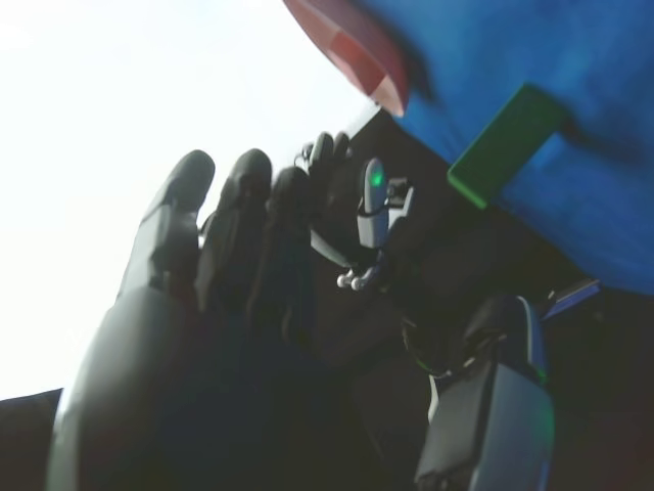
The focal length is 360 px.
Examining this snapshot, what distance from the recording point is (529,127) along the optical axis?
17.6 centimetres

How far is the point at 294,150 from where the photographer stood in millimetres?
619

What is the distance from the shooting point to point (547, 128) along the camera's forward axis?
0.573 ft

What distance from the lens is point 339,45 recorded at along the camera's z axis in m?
0.355

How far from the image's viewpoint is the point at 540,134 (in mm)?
176

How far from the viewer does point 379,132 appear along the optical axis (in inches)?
26.70

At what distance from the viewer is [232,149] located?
0.535 meters
